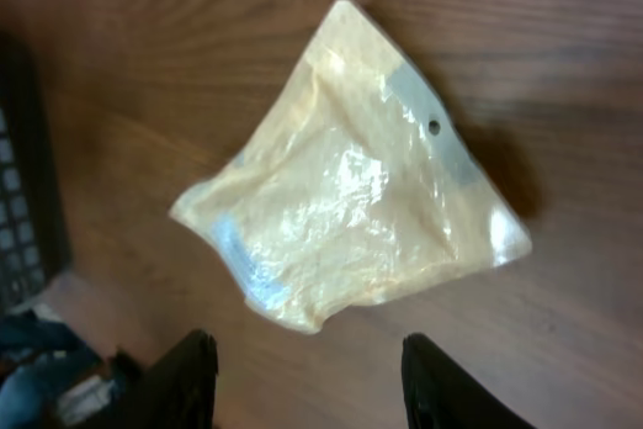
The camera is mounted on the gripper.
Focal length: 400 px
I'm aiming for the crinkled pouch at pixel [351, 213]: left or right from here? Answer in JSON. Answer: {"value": "right"}
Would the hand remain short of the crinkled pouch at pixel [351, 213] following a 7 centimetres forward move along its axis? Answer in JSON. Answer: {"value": true}
